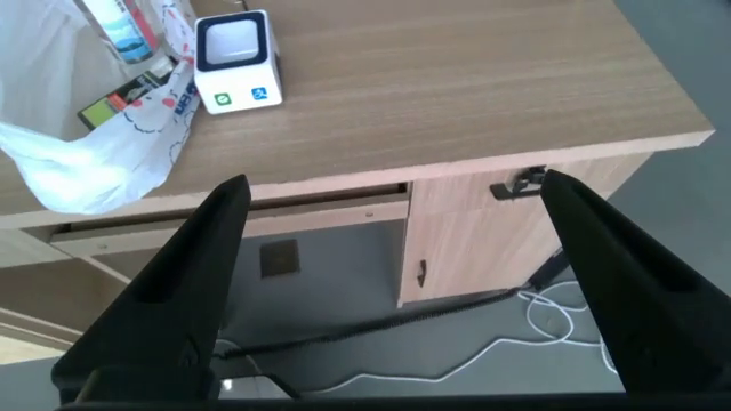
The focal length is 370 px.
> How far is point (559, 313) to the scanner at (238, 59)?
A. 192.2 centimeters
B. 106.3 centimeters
B
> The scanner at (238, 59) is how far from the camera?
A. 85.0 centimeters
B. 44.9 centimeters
B
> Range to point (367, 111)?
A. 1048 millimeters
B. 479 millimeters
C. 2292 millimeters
B
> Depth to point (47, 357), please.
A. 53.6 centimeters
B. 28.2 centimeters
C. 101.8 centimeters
C
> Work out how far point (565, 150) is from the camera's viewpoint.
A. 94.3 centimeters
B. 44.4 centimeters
B
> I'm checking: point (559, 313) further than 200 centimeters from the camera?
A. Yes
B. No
B
